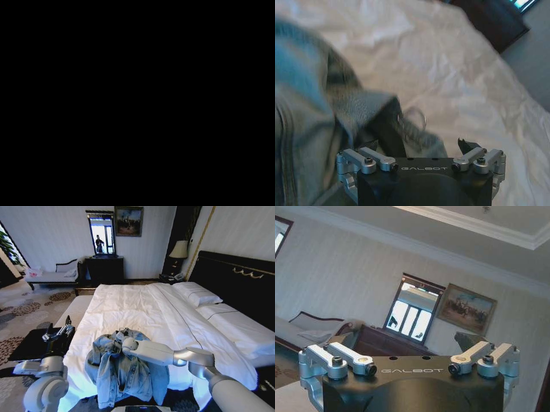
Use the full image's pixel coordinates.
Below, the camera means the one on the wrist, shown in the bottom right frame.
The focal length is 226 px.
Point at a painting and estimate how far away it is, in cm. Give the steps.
Position in the image: (466, 308)
Edge pixels: (440, 300), (491, 319)
Size in pixels = √((491 - 440)² + (319 - 300)²) = 54 px
Physical size ≈ 83.4 cm
Depth = focal length × physical size / size in pixels = 226 × 83.4 / 54 = 349.0 cm
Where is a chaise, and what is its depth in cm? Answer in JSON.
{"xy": [283, 328], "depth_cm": 311.7}
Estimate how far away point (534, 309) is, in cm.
346.4
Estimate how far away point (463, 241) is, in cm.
322.3
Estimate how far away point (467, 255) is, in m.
3.596
